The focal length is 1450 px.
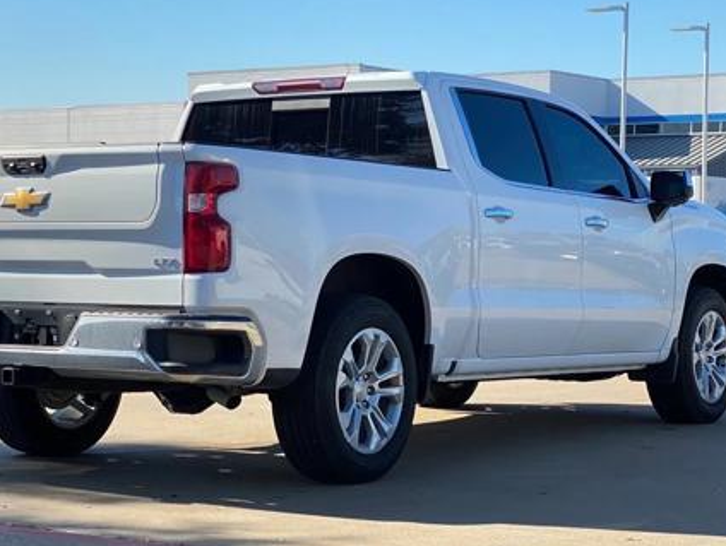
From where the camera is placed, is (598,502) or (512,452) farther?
(512,452)

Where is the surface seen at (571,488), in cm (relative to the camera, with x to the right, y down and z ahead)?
(105, 109, 736)

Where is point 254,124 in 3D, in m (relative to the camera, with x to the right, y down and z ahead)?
(-0.64, -0.88, 8.57)

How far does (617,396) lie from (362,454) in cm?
529

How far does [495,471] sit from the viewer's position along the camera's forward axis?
311 inches

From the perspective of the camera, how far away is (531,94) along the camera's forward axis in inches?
341

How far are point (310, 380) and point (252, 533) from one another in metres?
0.89

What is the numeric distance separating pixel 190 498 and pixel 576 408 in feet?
15.7

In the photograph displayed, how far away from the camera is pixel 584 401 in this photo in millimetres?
11487

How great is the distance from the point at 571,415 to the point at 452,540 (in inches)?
185

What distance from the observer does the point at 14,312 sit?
6.82 meters

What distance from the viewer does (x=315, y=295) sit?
22.0 ft

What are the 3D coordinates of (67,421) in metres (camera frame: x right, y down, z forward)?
(-1.68, 0.85, 8.18)

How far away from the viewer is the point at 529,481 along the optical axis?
7566 mm

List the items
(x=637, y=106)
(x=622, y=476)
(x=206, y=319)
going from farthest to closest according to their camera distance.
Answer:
(x=637, y=106)
(x=622, y=476)
(x=206, y=319)

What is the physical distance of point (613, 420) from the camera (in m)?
10.3

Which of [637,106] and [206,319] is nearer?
[206,319]

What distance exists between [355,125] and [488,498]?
231 centimetres

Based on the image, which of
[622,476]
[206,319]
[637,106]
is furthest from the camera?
[637,106]

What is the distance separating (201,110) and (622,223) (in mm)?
2689

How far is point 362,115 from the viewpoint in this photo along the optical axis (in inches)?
321

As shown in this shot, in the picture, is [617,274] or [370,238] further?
[617,274]

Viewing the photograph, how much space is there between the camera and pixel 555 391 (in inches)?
485
